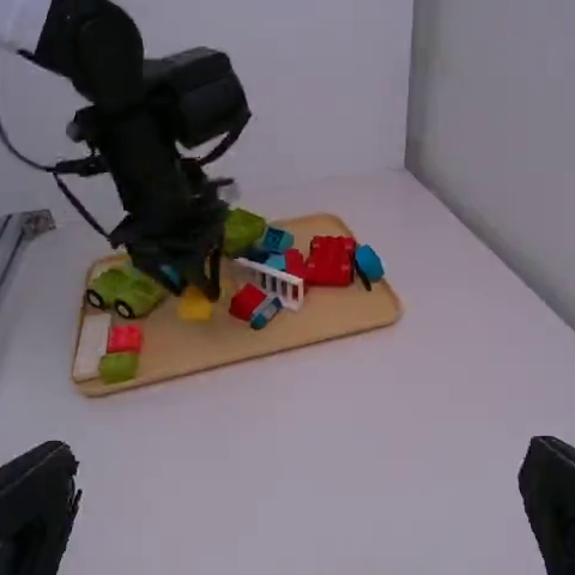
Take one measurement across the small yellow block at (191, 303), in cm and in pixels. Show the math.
True size ≈ 3.5 cm
Endpoints: (179, 303), (211, 303)
Size in the image = 211 − 179 = 32 px
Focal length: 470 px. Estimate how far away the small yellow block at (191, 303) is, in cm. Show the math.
Depth = focal length × true size ÷ size in the image = 470 × 3.5 ÷ 32 = 51.4 cm
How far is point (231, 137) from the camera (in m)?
0.435
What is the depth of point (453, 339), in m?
0.522
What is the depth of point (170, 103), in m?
0.367
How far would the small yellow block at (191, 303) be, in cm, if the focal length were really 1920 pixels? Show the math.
Depth = focal length × true size ÷ size in the image = 1920 × 3.5 ÷ 32 = 210.0 cm
